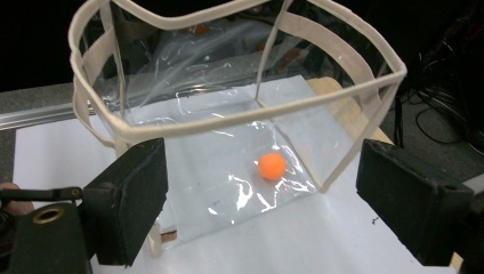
Tell me the width of the orange ball at column 271, row 166 in the real world. Report lengths in inches. 1.6
